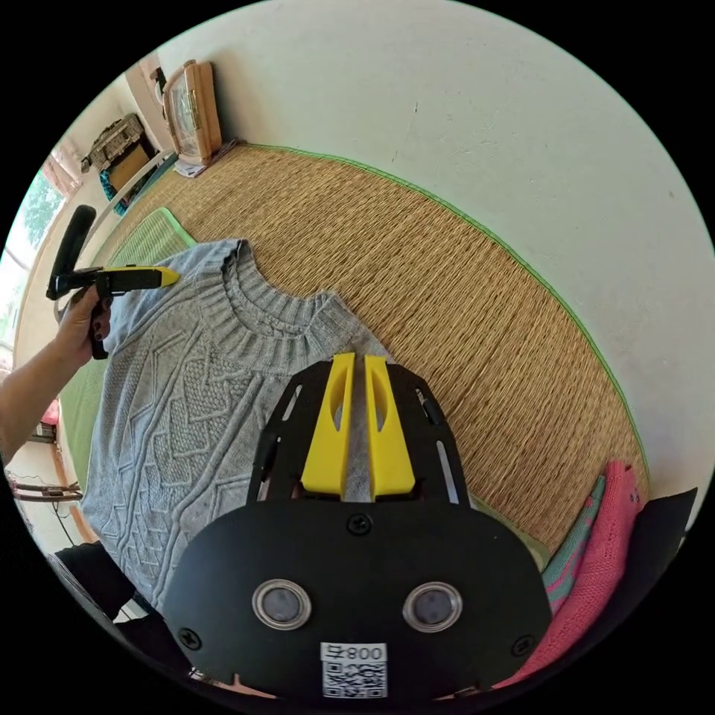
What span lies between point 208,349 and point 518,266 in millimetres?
365

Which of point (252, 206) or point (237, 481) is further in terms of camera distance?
point (252, 206)

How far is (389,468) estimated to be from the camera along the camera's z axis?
64mm

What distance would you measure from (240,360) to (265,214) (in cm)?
20.6

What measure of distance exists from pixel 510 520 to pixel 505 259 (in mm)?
297

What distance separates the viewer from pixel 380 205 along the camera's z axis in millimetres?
215

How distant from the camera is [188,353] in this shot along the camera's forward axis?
183mm

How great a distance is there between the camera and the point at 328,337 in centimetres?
17.6

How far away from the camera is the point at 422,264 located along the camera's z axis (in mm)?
199

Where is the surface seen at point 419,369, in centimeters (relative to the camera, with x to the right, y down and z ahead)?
(5.4, 0.5, 18.3)

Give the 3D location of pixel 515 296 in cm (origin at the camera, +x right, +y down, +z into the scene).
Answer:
(17.6, -7.7, 19.0)

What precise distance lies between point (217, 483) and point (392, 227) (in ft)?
1.08

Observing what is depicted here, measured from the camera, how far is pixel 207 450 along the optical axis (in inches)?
6.49

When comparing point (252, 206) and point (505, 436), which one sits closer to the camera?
point (505, 436)

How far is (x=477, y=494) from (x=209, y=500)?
0.879 feet

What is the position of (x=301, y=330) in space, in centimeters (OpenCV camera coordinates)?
(-5.3, -3.1, 18.4)

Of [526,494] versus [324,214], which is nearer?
[526,494]

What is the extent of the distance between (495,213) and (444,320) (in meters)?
0.15

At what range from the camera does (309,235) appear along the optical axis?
0.699 ft

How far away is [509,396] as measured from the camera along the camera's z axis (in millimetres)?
175

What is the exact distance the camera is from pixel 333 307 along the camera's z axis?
182mm
